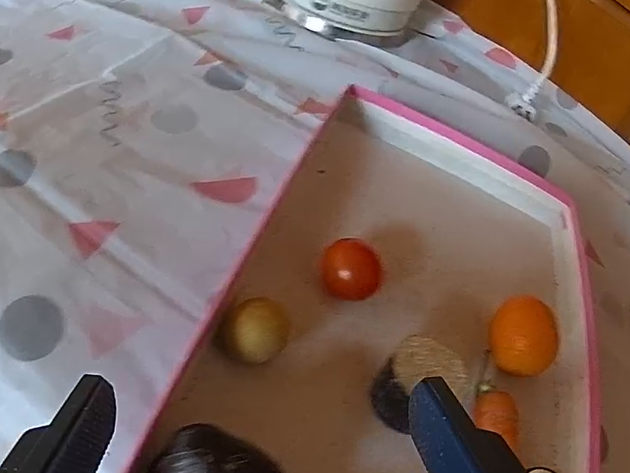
Moving the cloth at (x=29, y=154) over to the yellowish fruit at (x=254, y=329) requires a horizontal shift in the frame to the right.
The answer for where the cloth at (x=29, y=154) is vertically in the image relative to the yellowish fruit at (x=254, y=329) is up.
